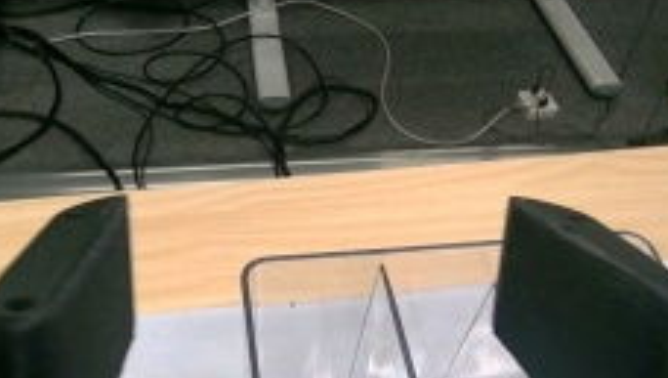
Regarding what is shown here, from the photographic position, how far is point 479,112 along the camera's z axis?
1.372 meters

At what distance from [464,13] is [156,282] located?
1447mm

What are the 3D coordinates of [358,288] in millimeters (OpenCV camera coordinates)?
(7, 31, 198)

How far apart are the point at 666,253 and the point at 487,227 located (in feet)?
0.320

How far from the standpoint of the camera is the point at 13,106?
123.6cm

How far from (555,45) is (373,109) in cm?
51.3

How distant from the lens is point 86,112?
1.250 metres

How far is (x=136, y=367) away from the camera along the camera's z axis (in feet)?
0.855

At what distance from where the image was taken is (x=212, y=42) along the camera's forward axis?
1435 mm

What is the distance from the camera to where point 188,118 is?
4.167 ft

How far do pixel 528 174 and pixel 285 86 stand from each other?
0.970 meters

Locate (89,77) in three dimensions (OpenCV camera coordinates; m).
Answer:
(-0.514, -0.233, 1.312)

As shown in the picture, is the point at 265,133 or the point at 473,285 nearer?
the point at 473,285

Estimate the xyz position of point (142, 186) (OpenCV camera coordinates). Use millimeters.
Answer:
(-352, -5, 1140)

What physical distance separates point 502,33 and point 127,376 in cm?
147.4

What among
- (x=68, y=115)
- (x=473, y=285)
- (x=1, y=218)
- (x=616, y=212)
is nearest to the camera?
(x=473, y=285)

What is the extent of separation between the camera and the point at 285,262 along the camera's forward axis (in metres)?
0.182

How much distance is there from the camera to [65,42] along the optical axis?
1.385 metres

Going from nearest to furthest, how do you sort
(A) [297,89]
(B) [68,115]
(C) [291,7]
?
1. (B) [68,115]
2. (A) [297,89]
3. (C) [291,7]

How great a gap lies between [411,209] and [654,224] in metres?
0.138

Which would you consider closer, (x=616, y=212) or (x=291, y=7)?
(x=616, y=212)

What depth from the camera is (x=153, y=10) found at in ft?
4.916

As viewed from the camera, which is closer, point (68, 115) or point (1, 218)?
point (1, 218)
